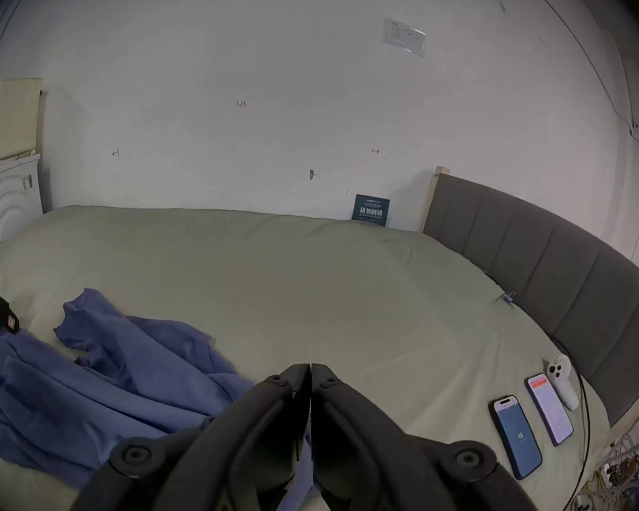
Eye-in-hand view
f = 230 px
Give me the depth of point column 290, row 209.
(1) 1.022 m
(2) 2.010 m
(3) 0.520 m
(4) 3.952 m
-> (1)
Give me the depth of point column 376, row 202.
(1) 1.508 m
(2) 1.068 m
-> (2)
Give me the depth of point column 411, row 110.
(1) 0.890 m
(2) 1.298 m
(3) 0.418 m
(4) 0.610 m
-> (1)
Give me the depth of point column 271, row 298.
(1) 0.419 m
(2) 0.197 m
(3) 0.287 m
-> (1)
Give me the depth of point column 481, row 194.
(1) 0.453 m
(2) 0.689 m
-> (2)
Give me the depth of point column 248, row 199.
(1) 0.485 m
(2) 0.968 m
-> (2)
